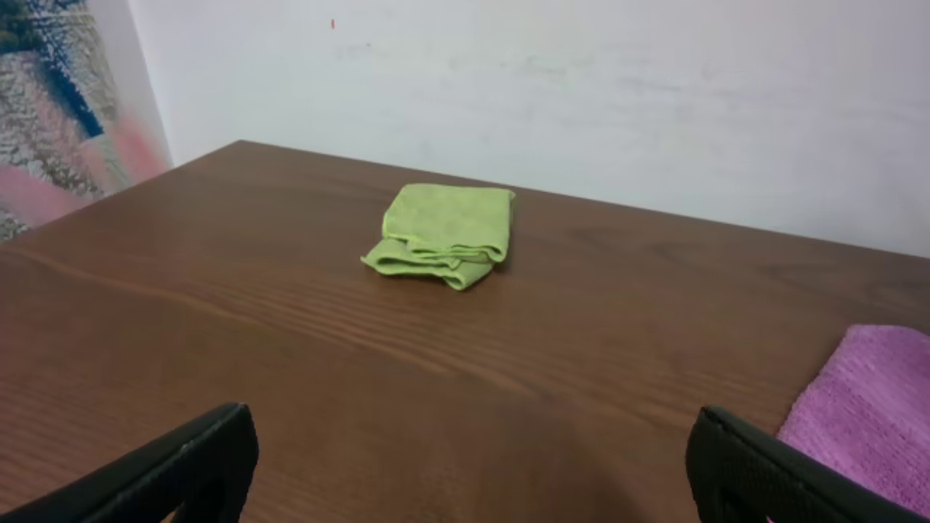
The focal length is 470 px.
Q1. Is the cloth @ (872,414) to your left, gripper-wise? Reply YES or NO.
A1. NO.

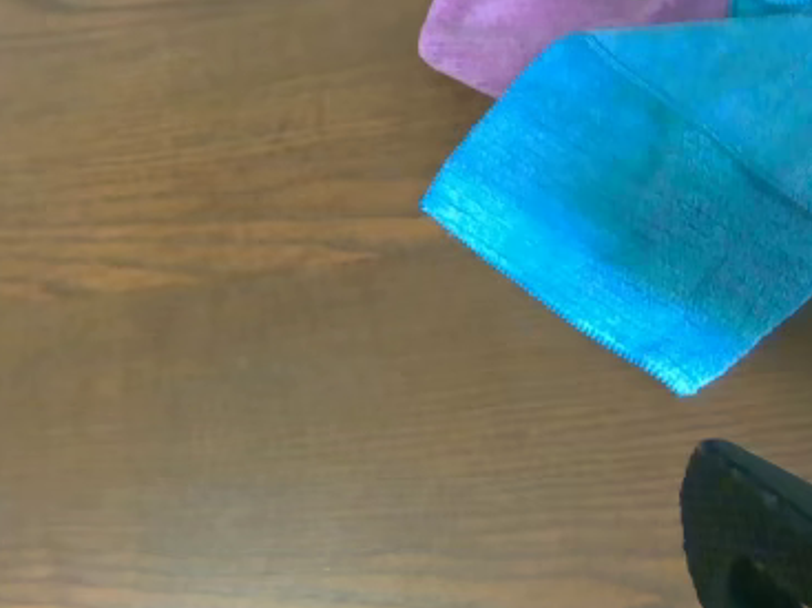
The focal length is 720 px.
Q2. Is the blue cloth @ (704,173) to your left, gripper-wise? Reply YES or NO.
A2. NO.

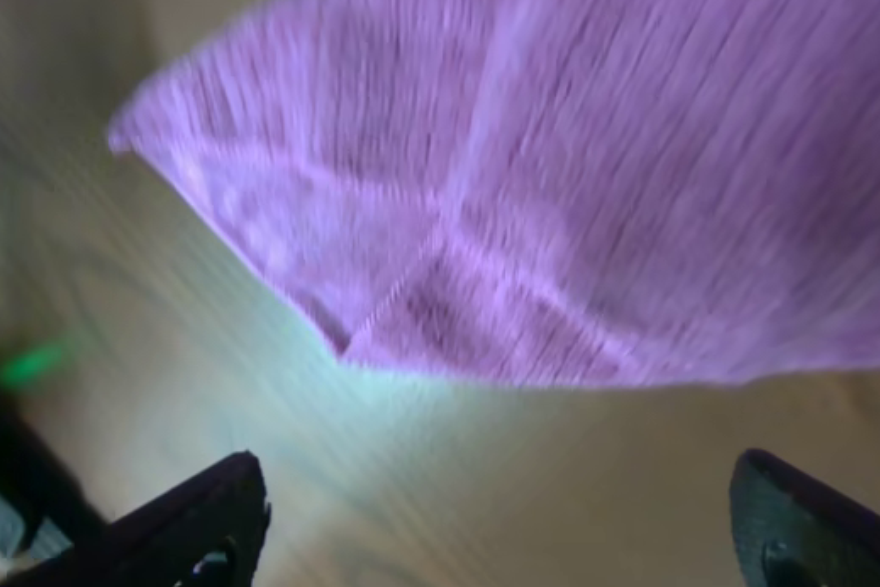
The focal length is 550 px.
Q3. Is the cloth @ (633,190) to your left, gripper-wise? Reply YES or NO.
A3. NO.

